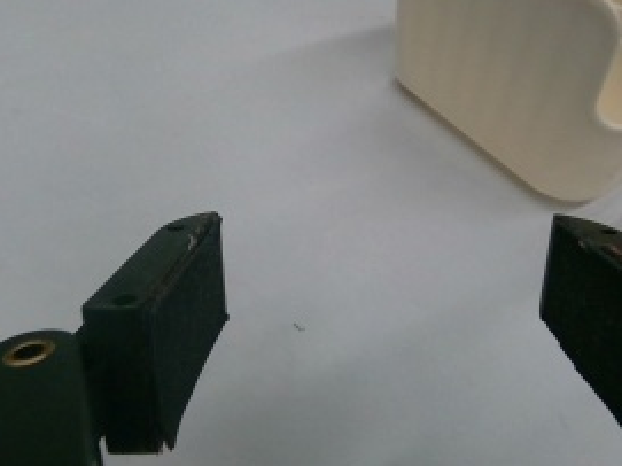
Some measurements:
Query: what is distance of the spot at pixel column 586, row 175 to the camera
Roughly is fine.
Result: about 203 millimeters
Query: Distance of the spot at pixel column 366, row 350 from camera < 420 millimeters? True or false?
Result: true
Query: Guess how far the spot at pixel column 551, row 379 is from the lens. Roughly is fine.
Result: about 169 millimeters
Query: Order the spot at pixel column 40, row 400 and the spot at pixel column 83, row 127 by distance to the camera: which is closest?
Result: the spot at pixel column 40, row 400
